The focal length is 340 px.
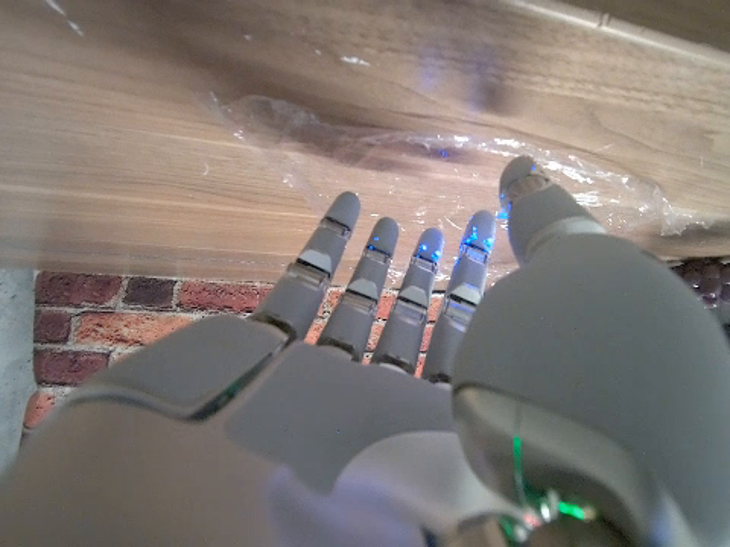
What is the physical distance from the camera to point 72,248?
0.500 m

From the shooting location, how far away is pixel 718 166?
0.156 m

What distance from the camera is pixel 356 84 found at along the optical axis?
0.131 metres

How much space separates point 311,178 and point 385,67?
10.4cm

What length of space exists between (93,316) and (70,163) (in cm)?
64.0

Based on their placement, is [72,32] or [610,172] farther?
[610,172]

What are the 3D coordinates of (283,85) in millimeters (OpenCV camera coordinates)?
(-29, -65, 137)

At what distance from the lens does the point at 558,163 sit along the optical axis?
0.169m

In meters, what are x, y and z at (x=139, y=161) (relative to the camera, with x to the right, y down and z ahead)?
(-0.124, -0.058, 0.217)

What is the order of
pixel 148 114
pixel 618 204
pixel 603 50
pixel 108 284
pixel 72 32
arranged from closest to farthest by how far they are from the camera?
pixel 603 50 < pixel 72 32 < pixel 148 114 < pixel 618 204 < pixel 108 284

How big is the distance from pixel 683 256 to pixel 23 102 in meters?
0.551

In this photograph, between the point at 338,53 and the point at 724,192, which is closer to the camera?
the point at 338,53

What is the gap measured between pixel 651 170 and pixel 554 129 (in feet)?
0.260

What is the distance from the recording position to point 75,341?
0.738 meters

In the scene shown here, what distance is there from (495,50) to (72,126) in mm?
193

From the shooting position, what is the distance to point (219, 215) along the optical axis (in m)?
0.308

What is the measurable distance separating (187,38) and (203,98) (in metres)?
0.031

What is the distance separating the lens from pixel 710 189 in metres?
0.182

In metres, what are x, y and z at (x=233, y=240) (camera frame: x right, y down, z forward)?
(-0.140, -0.032, 0.403)

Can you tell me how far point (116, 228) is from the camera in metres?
0.378

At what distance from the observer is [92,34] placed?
12.5cm

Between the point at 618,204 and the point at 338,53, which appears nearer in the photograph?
the point at 338,53

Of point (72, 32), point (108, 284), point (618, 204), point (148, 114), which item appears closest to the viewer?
point (72, 32)
